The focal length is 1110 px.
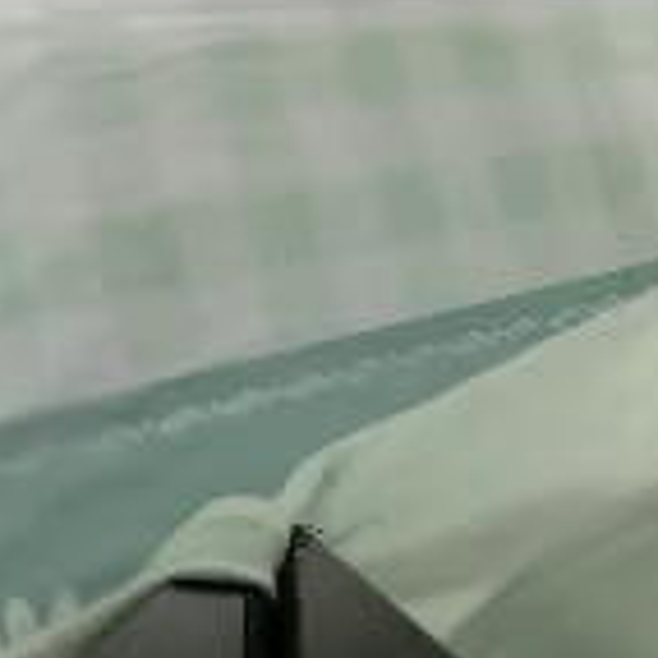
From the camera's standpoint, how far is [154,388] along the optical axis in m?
0.496

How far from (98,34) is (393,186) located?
0.550ft

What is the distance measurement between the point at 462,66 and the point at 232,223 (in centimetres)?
18.0

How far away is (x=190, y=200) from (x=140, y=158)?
3.0 cm

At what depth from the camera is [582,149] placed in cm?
65.9

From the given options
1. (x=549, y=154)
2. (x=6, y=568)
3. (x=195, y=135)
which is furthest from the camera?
(x=549, y=154)

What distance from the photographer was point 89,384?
48.2 centimetres

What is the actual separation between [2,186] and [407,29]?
0.249 meters

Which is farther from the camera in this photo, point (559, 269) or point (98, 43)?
point (559, 269)

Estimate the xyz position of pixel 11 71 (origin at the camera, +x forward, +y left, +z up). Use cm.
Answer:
(50.1, 14.3, 11.6)

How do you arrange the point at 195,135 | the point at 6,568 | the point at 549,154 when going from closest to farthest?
1. the point at 6,568
2. the point at 195,135
3. the point at 549,154

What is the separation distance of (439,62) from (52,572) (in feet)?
1.146

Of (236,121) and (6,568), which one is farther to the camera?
(236,121)

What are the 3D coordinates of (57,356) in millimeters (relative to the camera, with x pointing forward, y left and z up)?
(478, 118, -12)

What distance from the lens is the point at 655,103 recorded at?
697mm

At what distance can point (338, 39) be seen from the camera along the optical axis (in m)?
0.594

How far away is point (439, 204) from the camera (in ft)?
1.968

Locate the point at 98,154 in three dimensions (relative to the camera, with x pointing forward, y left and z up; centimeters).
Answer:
(51.2, 10.6, 8.1)

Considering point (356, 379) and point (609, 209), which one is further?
point (609, 209)

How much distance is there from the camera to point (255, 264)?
0.537m

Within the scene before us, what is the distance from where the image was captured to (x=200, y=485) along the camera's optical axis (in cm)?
49.5

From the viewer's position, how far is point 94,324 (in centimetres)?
49.0

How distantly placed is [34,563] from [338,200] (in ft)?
0.781
